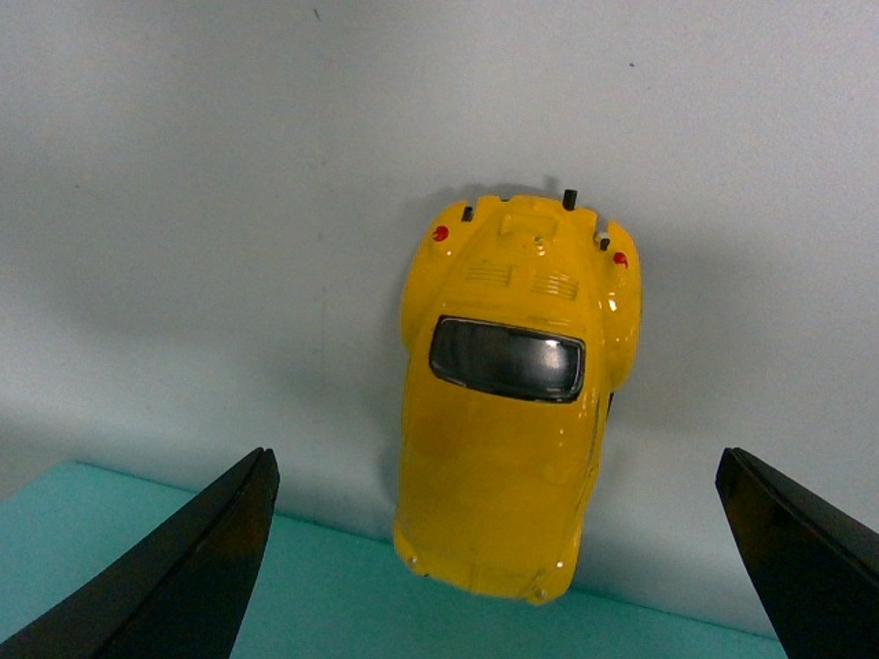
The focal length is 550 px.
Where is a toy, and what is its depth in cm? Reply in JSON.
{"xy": [519, 315], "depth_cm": 9.1}
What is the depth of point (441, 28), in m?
0.098
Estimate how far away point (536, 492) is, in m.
0.098
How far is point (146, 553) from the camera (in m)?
0.071
